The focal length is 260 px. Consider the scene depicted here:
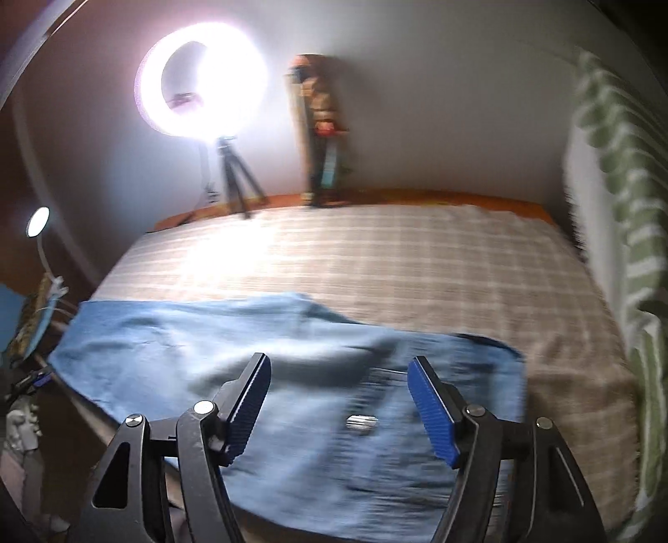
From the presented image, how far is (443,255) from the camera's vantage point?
0.366 m

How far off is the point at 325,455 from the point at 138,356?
0.326 m

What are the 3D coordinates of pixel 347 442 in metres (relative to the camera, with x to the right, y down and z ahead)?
(0.012, 0.138, 0.196)

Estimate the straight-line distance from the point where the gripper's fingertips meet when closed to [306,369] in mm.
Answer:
134

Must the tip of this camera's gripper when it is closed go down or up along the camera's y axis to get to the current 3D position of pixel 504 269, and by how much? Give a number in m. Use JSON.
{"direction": "up", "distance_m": 0.061}

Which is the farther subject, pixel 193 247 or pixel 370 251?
pixel 193 247

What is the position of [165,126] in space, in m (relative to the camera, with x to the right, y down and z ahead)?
(-0.370, -0.349, 0.391)

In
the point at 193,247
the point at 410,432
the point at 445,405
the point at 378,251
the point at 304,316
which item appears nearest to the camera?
the point at 445,405

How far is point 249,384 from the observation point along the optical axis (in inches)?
3.37

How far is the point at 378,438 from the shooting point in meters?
0.193

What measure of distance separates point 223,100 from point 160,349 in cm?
48.0

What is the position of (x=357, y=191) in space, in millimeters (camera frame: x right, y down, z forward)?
(52, -209, 542)

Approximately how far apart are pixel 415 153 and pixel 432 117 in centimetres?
8.8

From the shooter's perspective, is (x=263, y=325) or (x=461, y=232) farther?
(x=461, y=232)

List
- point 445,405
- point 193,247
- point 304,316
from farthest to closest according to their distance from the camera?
1. point 193,247
2. point 304,316
3. point 445,405

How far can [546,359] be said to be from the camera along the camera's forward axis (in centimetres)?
21.8

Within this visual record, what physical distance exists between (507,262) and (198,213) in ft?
2.451

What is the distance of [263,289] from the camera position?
38.1 cm

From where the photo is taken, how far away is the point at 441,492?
0.146 meters

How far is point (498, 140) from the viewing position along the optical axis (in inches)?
14.73

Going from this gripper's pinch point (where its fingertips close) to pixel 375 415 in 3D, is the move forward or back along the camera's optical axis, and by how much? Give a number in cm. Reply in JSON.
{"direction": "forward", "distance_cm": 8.0}

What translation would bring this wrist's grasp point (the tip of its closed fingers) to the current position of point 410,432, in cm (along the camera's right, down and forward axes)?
(6.5, 9.1, 6.1)

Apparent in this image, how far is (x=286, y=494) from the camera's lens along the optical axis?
0.554 ft

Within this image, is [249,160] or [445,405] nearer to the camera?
[445,405]

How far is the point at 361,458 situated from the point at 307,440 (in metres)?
0.052

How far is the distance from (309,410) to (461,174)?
20.25 inches

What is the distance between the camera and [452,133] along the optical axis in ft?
1.321
